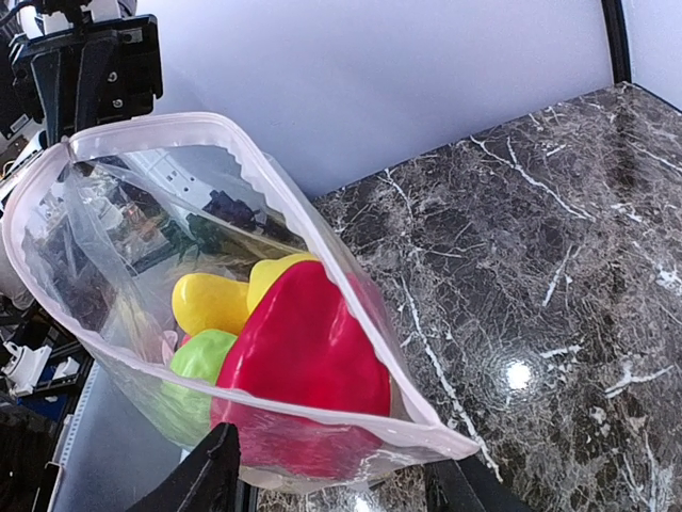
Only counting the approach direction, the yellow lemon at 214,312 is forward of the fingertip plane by 3.3 in.
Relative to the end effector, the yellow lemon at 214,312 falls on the left.
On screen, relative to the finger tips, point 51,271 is higher.
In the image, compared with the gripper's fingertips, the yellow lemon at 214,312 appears higher.
